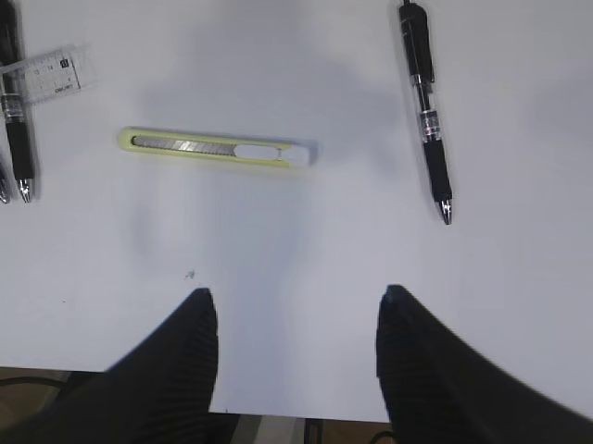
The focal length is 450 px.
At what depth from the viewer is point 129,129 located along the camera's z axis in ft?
0.995

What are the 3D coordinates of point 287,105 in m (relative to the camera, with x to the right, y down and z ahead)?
(-0.007, -0.065, 0.298)

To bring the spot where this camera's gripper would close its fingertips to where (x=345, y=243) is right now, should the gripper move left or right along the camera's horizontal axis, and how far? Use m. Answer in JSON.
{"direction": "right", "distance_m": 0.032}

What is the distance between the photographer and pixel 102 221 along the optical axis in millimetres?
315

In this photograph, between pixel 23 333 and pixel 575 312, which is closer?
pixel 575 312

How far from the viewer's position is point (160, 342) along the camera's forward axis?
0.289ft

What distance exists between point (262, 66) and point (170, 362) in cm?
24.6

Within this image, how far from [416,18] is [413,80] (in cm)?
3.6

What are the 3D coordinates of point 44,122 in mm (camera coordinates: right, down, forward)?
(-172, -56, 312)

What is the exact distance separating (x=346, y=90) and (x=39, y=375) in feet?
1.018

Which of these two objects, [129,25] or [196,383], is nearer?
[196,383]

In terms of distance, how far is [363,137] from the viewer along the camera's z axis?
0.295m

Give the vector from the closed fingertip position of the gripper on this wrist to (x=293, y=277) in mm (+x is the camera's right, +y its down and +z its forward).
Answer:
(-2, 24, 186)

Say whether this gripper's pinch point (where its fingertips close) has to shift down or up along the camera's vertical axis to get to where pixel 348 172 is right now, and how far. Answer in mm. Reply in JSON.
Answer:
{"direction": "up", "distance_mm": 47}

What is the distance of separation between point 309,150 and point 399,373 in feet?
0.700

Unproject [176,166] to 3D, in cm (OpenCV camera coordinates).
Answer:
(-8.2, -2.6, 30.7)

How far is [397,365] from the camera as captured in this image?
0.327ft

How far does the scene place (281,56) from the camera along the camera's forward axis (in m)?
0.295

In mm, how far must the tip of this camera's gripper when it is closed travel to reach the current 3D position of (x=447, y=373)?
51

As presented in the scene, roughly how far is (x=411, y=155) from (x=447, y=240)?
0.197 ft

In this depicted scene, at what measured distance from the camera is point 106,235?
1.036ft

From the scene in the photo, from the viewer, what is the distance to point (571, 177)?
0.286m

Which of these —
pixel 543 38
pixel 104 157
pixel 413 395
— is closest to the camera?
pixel 413 395

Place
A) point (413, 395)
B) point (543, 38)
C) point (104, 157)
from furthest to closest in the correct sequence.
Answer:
point (104, 157)
point (543, 38)
point (413, 395)

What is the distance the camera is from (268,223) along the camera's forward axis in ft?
1.003

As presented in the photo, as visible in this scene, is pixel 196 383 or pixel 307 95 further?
pixel 307 95
